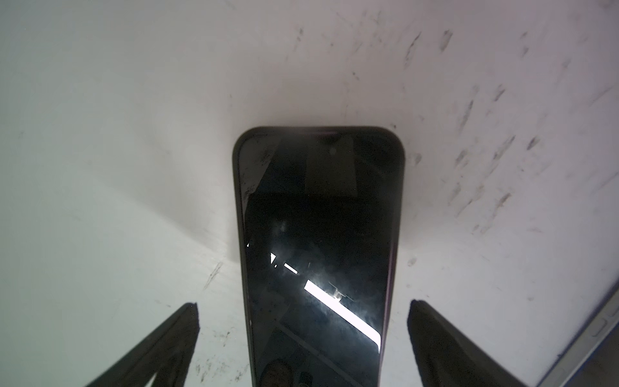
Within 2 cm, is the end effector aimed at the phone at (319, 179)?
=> Nope
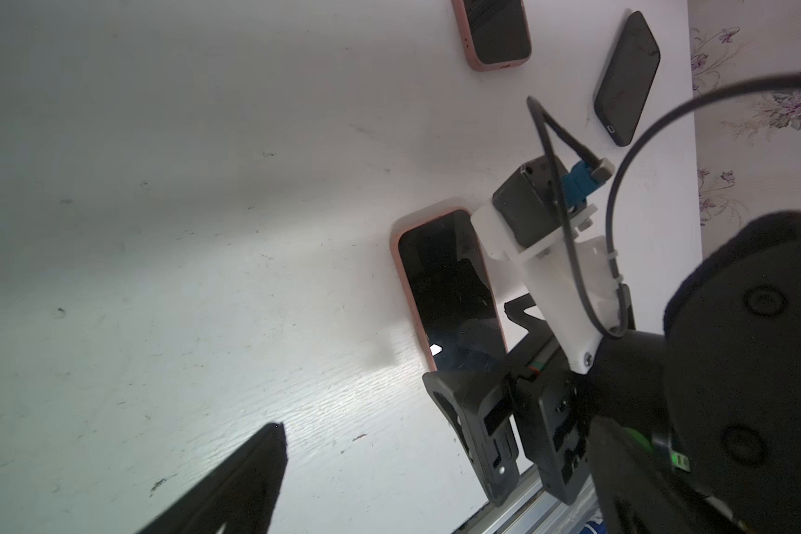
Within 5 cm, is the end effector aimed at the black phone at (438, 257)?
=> Yep
